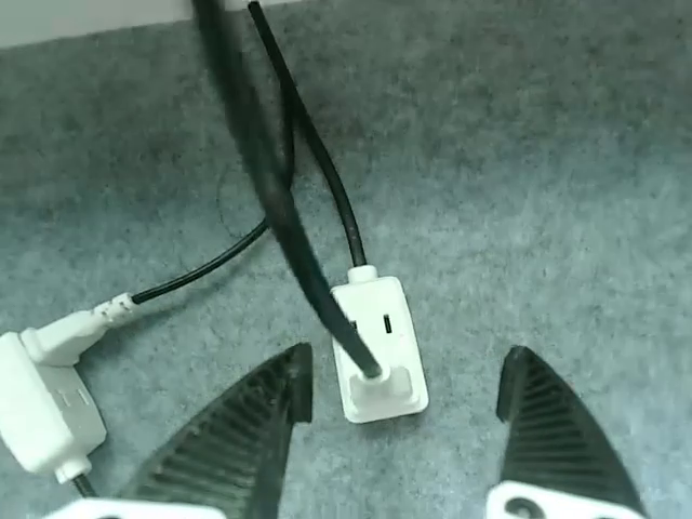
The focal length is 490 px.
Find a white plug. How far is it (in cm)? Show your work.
Position in the image: (373, 303)
Edges: (361, 266), (388, 417)
Apparent size = √((388 - 361)² + (417 - 266)²) = 153 px
True size ≈ 5.5 cm
Distance = focal length · true size / apparent size = 490 · 5.5 / 153 = 17.6 cm
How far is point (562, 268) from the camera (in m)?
0.202
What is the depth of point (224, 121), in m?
0.236
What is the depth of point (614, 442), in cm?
18.3
